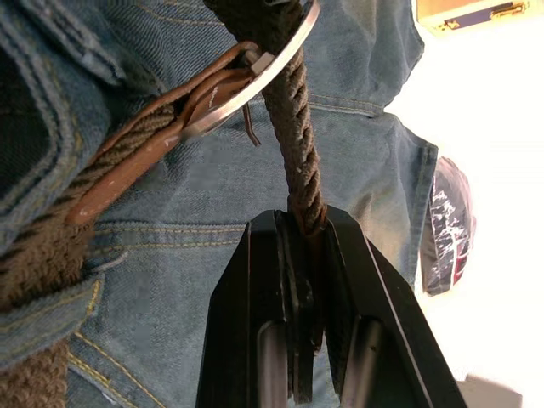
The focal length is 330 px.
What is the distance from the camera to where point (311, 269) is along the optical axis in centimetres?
7.3

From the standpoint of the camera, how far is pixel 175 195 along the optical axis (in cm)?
15.5

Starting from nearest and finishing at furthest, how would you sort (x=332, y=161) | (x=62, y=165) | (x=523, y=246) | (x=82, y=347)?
(x=62, y=165), (x=82, y=347), (x=332, y=161), (x=523, y=246)

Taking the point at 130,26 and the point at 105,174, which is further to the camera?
the point at 130,26

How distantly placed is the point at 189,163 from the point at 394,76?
250 millimetres

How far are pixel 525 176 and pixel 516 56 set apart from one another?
179mm

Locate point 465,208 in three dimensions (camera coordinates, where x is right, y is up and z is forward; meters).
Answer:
(0.275, -0.014, 0.475)

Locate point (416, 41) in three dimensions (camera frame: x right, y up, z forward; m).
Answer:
(0.168, 0.184, 0.388)

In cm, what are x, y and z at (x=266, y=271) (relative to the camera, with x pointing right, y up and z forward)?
(-0.1, -1.4, 6.4)

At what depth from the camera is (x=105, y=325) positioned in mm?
133

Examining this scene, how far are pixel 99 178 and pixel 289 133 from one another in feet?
0.125

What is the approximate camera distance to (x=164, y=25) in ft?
0.474

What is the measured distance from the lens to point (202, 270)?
173mm

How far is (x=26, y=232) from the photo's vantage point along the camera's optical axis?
6.2 centimetres

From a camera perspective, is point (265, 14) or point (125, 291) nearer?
point (265, 14)

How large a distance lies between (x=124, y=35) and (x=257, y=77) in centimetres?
9.6

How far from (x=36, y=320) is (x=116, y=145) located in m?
0.051

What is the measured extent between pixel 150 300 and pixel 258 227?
99 millimetres

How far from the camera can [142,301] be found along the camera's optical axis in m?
0.147

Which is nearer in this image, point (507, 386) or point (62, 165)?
point (62, 165)

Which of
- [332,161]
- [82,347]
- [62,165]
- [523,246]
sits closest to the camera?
[62,165]

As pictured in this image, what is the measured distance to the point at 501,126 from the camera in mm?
515

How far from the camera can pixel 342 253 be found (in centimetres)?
6.7
